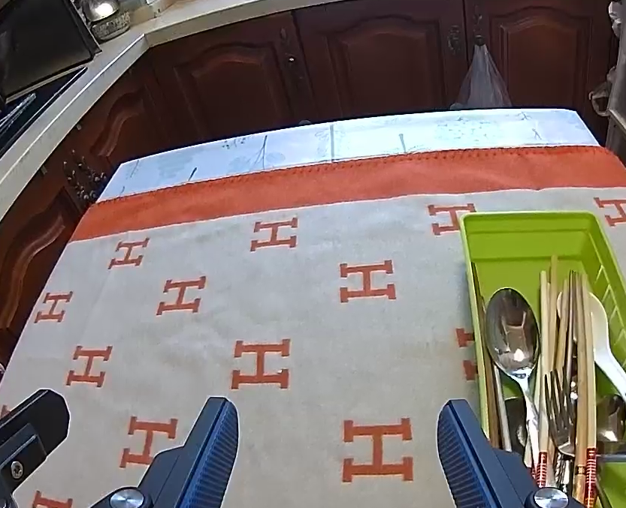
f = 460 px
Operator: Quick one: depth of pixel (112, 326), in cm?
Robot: 41.7 cm
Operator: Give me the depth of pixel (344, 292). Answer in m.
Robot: 0.384 m
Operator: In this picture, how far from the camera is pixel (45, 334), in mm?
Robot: 434 mm
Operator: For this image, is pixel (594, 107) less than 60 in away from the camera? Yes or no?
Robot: yes
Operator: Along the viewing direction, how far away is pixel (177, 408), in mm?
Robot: 336 mm
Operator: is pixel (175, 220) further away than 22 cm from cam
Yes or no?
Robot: yes
